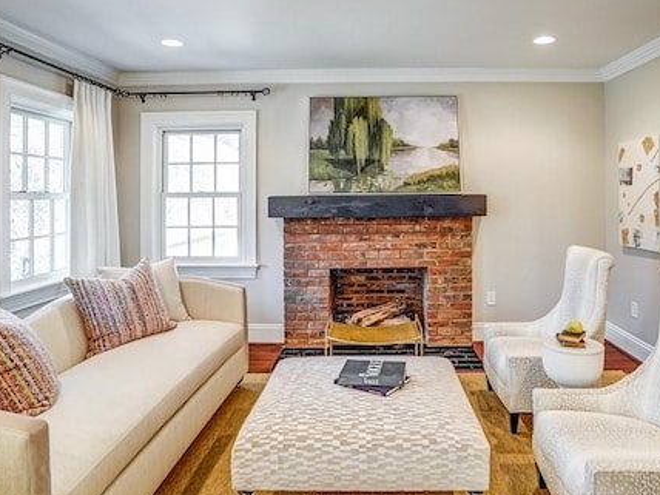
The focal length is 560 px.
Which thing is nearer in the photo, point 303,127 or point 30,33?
point 30,33

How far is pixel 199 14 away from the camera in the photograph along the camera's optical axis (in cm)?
354

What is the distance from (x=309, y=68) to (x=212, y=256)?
1.89 meters

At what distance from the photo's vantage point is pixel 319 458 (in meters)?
2.07

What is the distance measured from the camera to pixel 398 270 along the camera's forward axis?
512cm

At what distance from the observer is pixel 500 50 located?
14.1 ft

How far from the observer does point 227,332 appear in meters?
3.64

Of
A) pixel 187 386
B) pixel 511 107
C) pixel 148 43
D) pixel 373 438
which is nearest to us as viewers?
pixel 373 438

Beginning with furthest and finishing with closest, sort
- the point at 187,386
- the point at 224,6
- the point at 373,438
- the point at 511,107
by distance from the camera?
the point at 511,107, the point at 224,6, the point at 187,386, the point at 373,438

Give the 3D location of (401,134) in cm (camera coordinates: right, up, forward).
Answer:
(63, 98, 491)

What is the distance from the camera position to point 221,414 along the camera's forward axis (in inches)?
135

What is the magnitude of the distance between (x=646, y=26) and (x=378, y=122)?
213 cm

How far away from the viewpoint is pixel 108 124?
190 inches

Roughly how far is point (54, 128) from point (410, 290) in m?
3.20

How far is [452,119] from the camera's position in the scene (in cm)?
491

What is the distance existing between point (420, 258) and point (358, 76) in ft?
5.51

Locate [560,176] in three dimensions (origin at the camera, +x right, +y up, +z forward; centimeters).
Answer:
(208, 64, 498)

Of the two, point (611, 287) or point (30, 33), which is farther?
point (611, 287)

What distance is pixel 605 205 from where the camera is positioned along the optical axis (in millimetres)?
4965

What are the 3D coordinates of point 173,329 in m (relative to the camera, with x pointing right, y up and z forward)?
(-0.99, -0.52, 3.61)

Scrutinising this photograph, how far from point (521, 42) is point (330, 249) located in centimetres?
223

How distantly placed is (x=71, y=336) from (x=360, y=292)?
271 cm

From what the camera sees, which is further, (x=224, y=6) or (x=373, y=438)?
(x=224, y=6)
